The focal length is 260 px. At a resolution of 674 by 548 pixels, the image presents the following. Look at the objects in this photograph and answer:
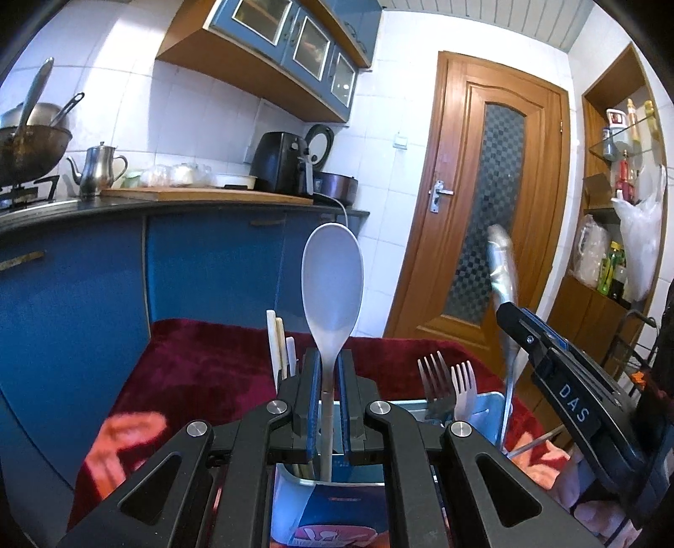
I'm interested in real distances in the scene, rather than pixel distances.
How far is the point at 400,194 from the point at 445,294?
61.1 cm

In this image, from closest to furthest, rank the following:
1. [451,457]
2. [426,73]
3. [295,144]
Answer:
[451,457] → [295,144] → [426,73]

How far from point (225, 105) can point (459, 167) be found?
1203mm

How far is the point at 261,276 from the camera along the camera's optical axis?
75.6 cm

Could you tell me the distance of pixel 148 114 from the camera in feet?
1.953

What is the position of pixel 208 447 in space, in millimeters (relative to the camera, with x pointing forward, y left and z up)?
(60, 36, -47)

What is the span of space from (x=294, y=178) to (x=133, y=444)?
1065 mm

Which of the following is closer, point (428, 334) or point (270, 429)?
point (270, 429)

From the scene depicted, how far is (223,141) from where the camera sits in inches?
38.20

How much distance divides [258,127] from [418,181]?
0.906m

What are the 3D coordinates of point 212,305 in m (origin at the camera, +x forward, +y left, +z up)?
(0.597, 0.294, -0.043)

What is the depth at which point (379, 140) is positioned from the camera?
1312mm

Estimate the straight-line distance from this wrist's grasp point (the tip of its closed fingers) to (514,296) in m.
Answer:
0.139

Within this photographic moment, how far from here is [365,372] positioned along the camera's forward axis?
36.6 cm

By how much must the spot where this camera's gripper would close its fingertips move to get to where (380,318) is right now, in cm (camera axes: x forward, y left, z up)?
(144.5, -30.4, -14.8)

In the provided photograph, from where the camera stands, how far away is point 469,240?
1247mm

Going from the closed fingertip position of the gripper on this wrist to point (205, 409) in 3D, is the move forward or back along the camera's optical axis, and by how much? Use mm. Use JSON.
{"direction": "forward", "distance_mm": 107}

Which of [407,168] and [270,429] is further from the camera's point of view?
[407,168]

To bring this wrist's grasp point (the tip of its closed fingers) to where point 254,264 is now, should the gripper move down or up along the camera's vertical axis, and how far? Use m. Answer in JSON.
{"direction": "up", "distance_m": 0.101}

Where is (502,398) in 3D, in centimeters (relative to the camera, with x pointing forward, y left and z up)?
(17.7, -15.0, -9.7)

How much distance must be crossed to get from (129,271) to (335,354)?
44.0 cm

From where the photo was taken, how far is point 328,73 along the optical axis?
0.962 m

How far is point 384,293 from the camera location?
1529mm

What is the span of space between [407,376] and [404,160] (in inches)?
50.60

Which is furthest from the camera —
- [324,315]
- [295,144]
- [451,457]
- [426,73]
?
[426,73]

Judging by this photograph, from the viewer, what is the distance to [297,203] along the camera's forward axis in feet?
2.551

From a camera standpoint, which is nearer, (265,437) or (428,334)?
(265,437)
